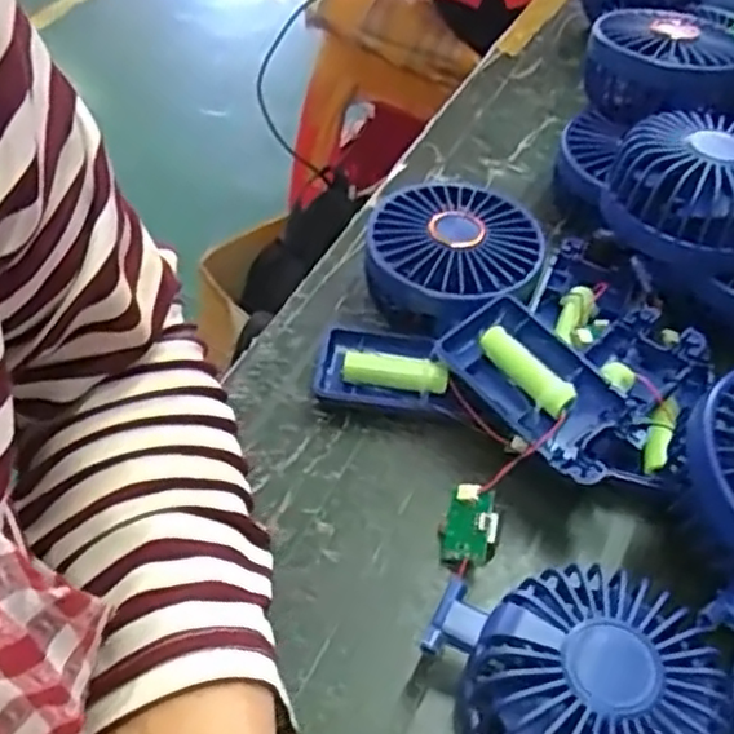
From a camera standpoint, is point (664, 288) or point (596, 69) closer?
point (664, 288)

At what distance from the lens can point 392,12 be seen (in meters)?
1.028

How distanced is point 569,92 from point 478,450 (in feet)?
1.005

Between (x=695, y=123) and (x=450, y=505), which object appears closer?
(x=450, y=505)

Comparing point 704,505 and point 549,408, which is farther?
point 549,408

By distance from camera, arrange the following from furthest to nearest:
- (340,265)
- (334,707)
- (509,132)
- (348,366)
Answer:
(509,132)
(340,265)
(348,366)
(334,707)

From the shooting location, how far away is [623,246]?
45.2 cm

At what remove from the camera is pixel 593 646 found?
0.921ft

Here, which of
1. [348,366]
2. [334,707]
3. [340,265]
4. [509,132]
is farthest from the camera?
[509,132]

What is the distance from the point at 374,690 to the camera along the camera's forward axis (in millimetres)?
314

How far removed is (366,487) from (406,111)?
0.783 metres

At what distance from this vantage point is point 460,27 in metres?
0.981

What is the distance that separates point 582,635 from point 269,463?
0.519 feet

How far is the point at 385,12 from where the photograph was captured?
103.0 cm

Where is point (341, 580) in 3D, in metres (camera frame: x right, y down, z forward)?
(-0.010, 0.087, 0.341)

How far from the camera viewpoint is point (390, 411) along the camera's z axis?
1.304 ft

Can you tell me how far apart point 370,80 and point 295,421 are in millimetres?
776

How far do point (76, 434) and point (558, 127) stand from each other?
391 mm

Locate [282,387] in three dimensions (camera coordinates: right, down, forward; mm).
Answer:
(-40, 10, 408)

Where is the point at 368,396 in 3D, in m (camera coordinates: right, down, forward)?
(0.001, 0.014, 0.394)

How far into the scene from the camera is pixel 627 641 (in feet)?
0.927

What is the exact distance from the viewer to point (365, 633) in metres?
0.328

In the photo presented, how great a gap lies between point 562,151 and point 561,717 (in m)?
0.312
